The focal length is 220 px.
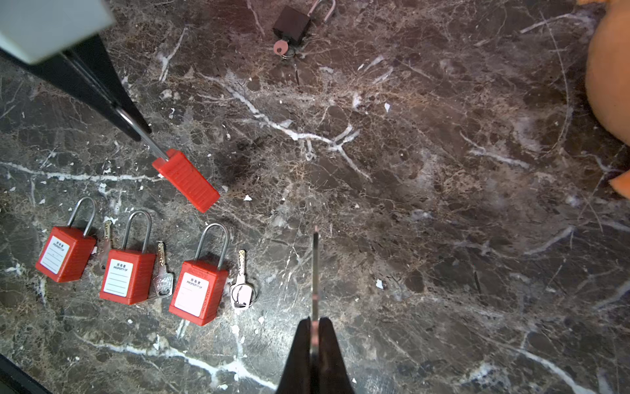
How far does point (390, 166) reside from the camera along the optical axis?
21.0cm

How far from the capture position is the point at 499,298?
182mm

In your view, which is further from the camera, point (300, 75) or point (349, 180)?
point (300, 75)

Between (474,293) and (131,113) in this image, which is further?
(474,293)

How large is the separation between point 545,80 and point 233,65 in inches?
12.11

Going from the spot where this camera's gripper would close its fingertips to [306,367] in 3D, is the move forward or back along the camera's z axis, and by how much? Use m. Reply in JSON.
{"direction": "back", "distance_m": 0.030}

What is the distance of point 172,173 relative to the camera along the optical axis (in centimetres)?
16.4

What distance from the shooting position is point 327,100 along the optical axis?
0.230 meters

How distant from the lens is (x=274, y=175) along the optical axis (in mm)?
229

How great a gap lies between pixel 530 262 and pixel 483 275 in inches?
1.48

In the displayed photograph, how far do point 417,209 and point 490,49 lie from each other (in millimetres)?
160

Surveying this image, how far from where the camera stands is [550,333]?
0.567 ft

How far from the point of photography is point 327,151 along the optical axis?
0.223 metres

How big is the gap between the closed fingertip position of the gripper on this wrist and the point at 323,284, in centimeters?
11.4

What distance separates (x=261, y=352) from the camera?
0.681 feet

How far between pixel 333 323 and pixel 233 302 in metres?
0.098

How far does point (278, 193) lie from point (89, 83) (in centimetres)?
14.7

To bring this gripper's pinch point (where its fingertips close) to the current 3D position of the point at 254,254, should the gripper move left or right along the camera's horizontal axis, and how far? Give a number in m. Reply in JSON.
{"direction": "left", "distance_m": 0.057}

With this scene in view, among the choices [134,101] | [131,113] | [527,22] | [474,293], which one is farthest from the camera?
[134,101]

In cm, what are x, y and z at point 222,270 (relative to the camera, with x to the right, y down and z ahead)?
(-8.8, 6.3, 21.9)

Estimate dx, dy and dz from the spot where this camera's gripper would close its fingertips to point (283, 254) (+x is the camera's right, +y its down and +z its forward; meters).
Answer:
(-0.027, -0.002, 0.122)

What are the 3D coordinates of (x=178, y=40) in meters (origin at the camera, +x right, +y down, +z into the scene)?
(-0.166, -0.187, 0.274)

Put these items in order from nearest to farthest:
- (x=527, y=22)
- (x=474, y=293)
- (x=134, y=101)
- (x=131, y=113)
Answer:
(x=131, y=113) < (x=474, y=293) < (x=527, y=22) < (x=134, y=101)

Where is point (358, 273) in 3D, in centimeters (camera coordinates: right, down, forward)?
(4.2, 6.0, 20.3)

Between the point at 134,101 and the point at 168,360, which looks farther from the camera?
the point at 134,101

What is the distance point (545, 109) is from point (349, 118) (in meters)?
0.170

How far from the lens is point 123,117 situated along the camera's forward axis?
14.7cm
